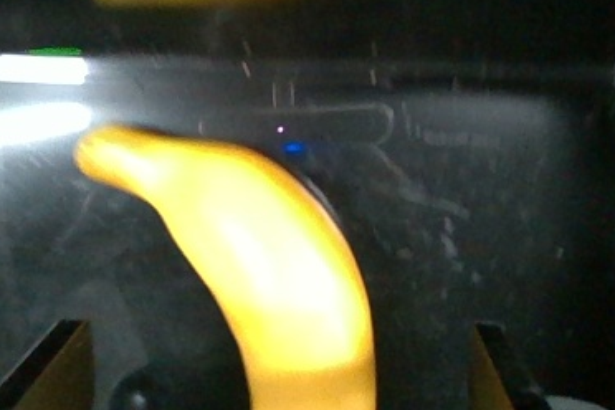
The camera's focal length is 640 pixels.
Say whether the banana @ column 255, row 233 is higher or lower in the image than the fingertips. The banana @ column 255, row 233 is higher in the image.
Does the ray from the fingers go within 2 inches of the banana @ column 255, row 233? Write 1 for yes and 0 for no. 1
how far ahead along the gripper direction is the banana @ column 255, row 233 0.2 inches in the pointing direction.
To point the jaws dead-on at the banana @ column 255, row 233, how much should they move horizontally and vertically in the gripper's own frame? You'd move 0.3 inches to the left and 1.2 inches up.
